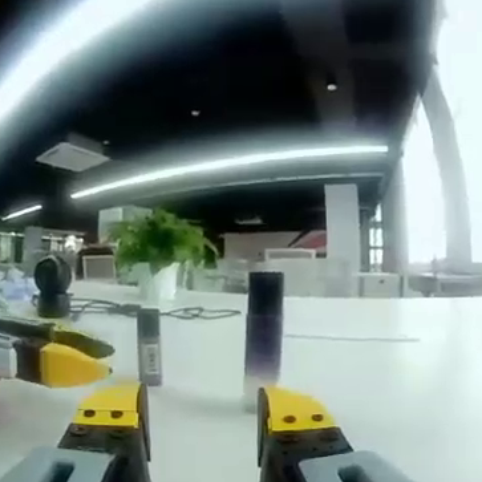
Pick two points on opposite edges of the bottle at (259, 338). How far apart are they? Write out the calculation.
True span ≈ 3.0 cm
Edge pixels: (246, 338), (282, 340)
Span in the image = √((282 − 246)² + (340 − 338)²) = 36 px
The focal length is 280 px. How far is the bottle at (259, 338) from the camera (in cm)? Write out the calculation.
Distance = focal length × true span / span in the image = 280 × 3.0 / 36 = 23.3 cm
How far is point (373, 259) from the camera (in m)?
4.52
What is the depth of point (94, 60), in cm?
200.7
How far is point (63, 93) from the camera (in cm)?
238.0
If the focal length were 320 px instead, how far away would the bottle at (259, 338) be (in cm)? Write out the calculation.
Distance = focal length × true span / span in the image = 320 × 3.0 / 36 = 26.7 cm
